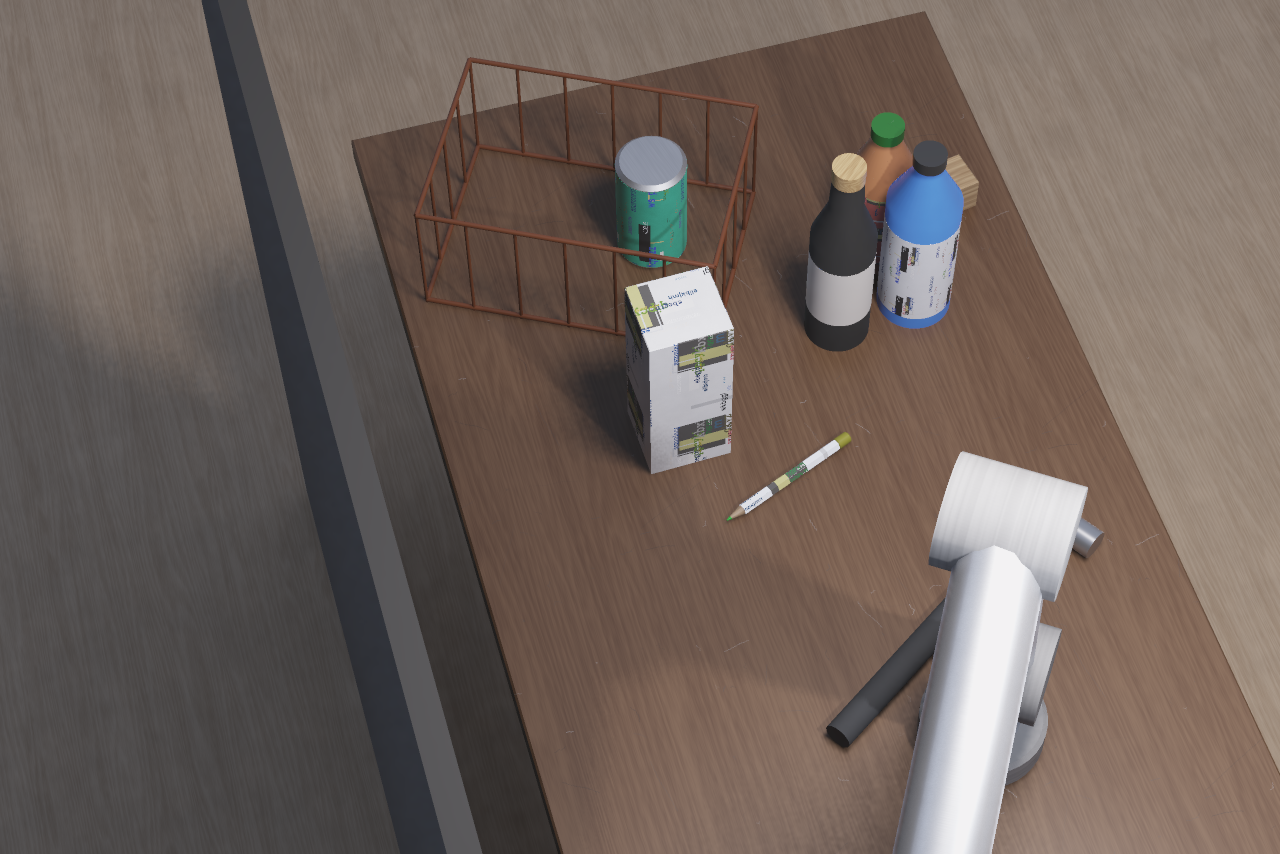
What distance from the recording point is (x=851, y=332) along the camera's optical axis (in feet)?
8.05

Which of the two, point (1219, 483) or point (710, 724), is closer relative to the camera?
point (710, 724)

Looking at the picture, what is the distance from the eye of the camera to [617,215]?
2497 mm

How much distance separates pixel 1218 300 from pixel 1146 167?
21.8cm

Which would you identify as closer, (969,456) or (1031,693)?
(969,456)

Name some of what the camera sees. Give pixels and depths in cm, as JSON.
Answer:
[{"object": "pencil", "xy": [791, 475], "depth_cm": 238.7}, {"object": "can", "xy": [651, 199], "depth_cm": 243.9}]

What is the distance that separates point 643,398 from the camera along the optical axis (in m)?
2.33

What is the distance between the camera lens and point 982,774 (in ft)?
5.69

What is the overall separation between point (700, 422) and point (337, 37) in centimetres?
133.2

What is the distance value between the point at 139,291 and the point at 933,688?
1.75 meters

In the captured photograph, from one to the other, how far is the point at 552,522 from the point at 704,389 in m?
0.19

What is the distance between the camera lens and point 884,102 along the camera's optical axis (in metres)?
2.64

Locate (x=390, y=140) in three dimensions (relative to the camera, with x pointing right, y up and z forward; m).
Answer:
(-0.243, 0.279, 2.620)

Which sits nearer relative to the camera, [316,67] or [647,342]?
[647,342]

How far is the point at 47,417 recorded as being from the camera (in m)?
3.18

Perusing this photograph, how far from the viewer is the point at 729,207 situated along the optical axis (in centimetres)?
240.3

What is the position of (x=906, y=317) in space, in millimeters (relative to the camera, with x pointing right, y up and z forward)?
(245, 101, 2475)

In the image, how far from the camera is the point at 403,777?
2.06 m
